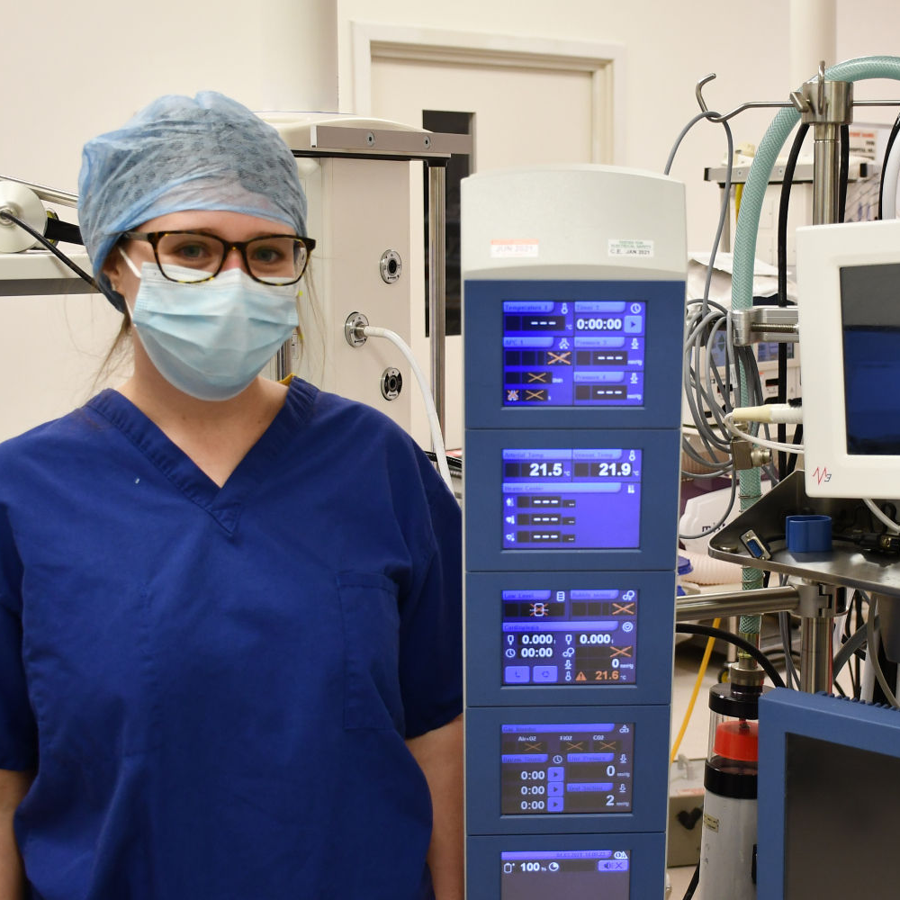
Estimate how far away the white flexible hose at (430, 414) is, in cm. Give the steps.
Endpoints: (358, 326), (453, 493)
Physical size ~ 28.9 cm
Apparent size = sqrt((453 - 358)**2 + (493 - 326)**2) = 192 px
Focal length ~ 1100 px
Depth = focal length * physical size / apparent size = 1100 * 28.9 / 192 = 165.6 cm
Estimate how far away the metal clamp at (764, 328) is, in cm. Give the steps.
Endpoints: (732, 327), (798, 323)
Physical size ~ 9.5 cm
Apparent size = sqrt((798 - 732)**2 + (327 - 323)**2) = 66 px
Depth = focal length * physical size / apparent size = 1100 * 9.5 / 66 = 158.3 cm
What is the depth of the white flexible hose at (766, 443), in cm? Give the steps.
Endpoints: (724, 416), (806, 451)
Physical size ~ 12.8 cm
Apparent size = sqrt((806 - 724)**2 + (451 - 416)**2) = 89 px
Depth = focal length * physical size / apparent size = 1100 * 12.8 / 89 = 158.2 cm
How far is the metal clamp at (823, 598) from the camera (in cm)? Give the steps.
Endpoints: (795, 610), (844, 609)
Physical size ~ 7.4 cm
Apparent size = sqrt((844 - 795)**2 + (610 - 609)**2) = 49 px
Depth = focal length * physical size / apparent size = 1100 * 7.4 / 49 = 166.1 cm
